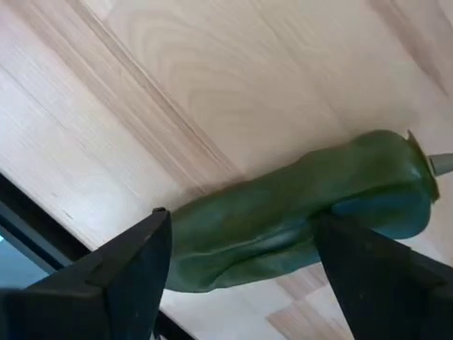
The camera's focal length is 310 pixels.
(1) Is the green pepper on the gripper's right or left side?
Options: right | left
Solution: right
